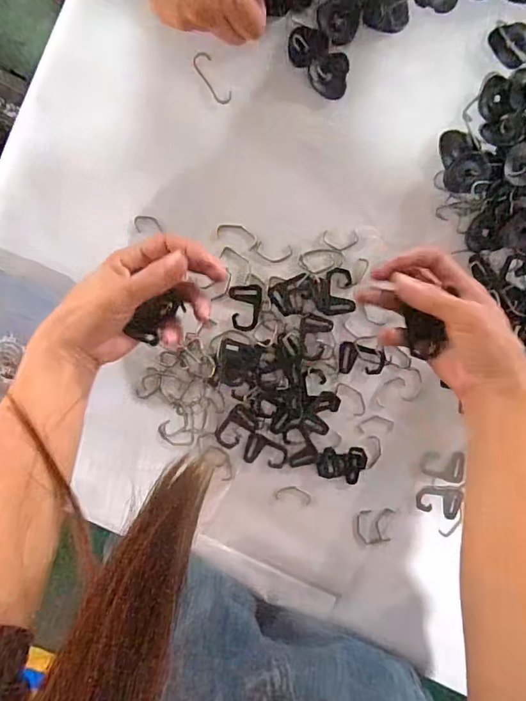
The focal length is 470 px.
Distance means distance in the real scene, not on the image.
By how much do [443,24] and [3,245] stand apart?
1.399 feet

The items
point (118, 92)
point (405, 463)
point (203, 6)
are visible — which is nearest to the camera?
point (203, 6)

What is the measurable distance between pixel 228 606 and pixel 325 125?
1.436 feet

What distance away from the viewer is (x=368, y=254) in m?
0.429

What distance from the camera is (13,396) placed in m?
0.299

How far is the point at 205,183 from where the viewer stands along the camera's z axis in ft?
1.392

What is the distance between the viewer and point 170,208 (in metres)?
0.424

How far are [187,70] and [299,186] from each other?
137mm

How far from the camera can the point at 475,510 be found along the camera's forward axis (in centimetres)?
31.5

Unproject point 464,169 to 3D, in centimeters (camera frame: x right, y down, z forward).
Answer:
(17.6, -15.8, 41.1)

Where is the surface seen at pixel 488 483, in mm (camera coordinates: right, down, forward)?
(151, 90, 316)

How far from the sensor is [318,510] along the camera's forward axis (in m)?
0.465

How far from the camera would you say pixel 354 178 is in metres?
0.420

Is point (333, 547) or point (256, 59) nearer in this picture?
point (256, 59)

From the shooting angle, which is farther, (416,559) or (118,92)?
(416,559)

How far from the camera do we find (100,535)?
313mm

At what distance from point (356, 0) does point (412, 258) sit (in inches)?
8.94

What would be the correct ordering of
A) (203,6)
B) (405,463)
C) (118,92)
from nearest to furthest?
1. (203,6)
2. (118,92)
3. (405,463)

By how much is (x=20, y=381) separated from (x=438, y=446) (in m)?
0.364

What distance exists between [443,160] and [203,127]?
21.4 cm

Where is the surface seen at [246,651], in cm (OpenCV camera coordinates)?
(-1.3, 24.1, 37.6)

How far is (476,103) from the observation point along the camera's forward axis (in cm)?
41.0

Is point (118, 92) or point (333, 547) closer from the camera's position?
point (118, 92)
